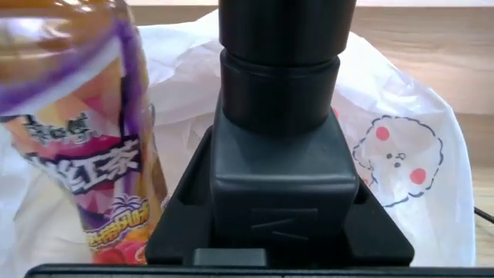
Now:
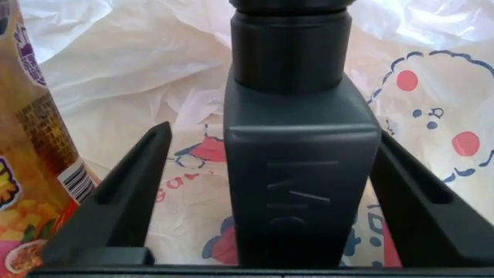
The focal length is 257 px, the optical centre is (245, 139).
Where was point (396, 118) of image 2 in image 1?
[375, 159]
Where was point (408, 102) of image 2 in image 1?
[383, 148]
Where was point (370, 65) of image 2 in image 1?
[358, 120]
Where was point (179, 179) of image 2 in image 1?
hidden
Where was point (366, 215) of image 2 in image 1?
hidden
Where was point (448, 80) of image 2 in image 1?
[406, 137]
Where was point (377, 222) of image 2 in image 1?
hidden
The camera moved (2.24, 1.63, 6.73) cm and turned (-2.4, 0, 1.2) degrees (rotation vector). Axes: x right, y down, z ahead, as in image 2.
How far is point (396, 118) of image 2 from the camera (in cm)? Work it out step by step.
Same point in image 1: (375, 159)
Lens distortion: small
With the camera's turn undone = (375, 159) rotated by (2.4, 0, -1.2) degrees = (375, 145)
Parallax in y = 145 − 118 = 27 px
Pixels from centre = 145 − 139 = 6 px
Depth = (focal length × move down − pixels from centre × move ahead) ÷ parallax = (257 × 1.63 − 6 × 6.73) ÷ 27 = (418.91 − 40.38) ÷ 27 = 378.53 ÷ 27 = 14.0 cm
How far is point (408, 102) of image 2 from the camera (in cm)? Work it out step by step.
Same point in image 1: (383, 148)
Lens distortion: small
With the camera's turn undone = (383, 148) rotated by (2.4, 0, -1.2) degrees = (383, 134)
Parallax in y = 134 − 102 = 32 px
Pixels from centre = 134 − 139 = -5 px
Depth = (focal length × move down − pixels from centre × move ahead) ÷ parallax = (257 × 1.63 − (-5) × 6.73) ÷ 32 = (418.91 − (-33.65)) ÷ 32 = 452.56 ÷ 32 = 14.1 cm
